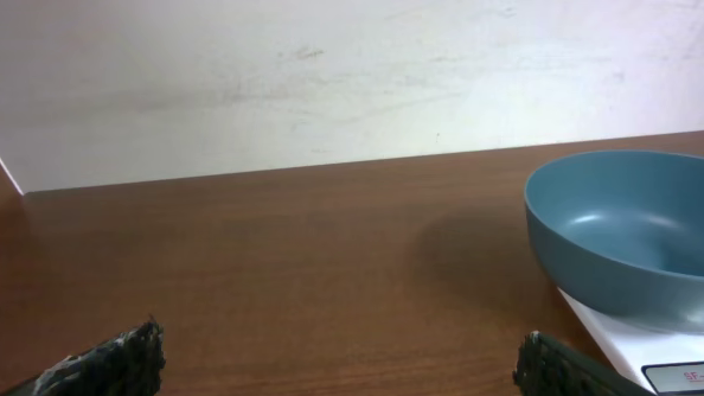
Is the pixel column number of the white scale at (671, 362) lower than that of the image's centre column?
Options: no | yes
no
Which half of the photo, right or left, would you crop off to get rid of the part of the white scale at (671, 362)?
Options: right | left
right
